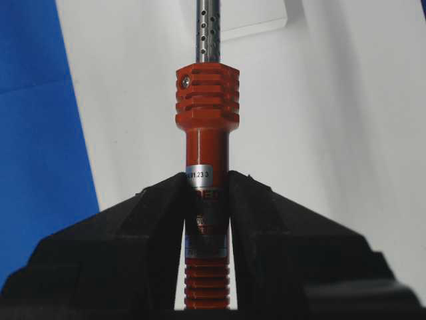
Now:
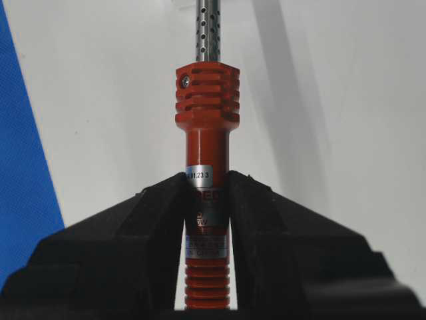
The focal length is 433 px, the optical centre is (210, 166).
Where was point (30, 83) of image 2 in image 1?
[82, 102]
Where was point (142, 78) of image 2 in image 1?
[171, 98]
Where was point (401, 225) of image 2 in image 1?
[387, 221]
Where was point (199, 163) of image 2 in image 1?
moved
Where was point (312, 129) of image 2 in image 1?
[309, 139]
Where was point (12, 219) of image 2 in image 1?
[58, 216]
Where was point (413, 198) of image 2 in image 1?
[396, 197]
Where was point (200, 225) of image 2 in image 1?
moved
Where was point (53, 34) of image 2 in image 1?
[103, 64]
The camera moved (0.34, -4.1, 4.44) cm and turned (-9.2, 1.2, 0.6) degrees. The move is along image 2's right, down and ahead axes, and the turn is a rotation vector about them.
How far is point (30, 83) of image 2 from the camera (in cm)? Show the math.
In image 1: (82, 102)
Lens distortion: small
Corrected for the turn = (82, 102) rotated by (9.2, -1.2, -0.6) degrees = (66, 29)
Shift in y = 29 - 83 = -54 px
Pixels from centre = 29 - 166 = -137 px
Depth = (focal length * move down - pixels from centre * move ahead) / shift = (433 * (-4.1) - (-137) * 4.44) / (-54) = (-1775.3 - (-608.28)) / (-54) = -1167.02 / (-54) = 21.6 cm
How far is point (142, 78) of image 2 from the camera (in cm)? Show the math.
In image 1: (171, 98)
Lens distortion: small
Corrected for the turn = (171, 98) rotated by (9.2, -1.2, -0.6) degrees = (159, 25)
Shift in y = 25 - 78 = -53 px
Pixels from centre = 25 - 166 = -141 px
Depth = (focal length * move down - pixels from centre * move ahead) / shift = (433 * (-4.1) - (-141) * 4.44) / (-53) = (-1775.3 - (-626.04)) / (-53) = -1149.26 / (-53) = 21.7 cm
